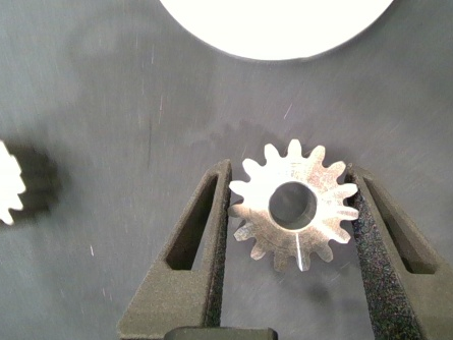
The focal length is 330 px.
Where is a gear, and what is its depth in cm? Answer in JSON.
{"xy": [297, 235], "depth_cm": 10.4}
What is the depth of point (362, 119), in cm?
16.8
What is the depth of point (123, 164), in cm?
16.8
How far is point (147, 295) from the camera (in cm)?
6.9
